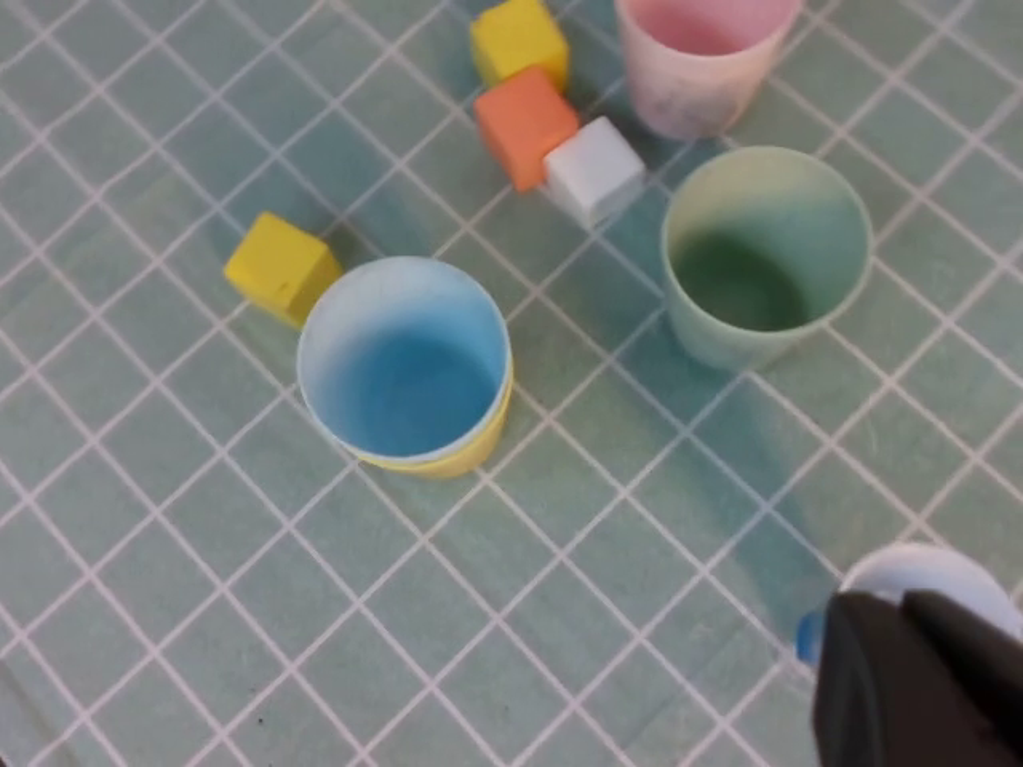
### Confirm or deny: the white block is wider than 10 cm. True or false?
false

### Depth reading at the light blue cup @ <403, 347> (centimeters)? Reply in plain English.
Depth: 42.9 cm.

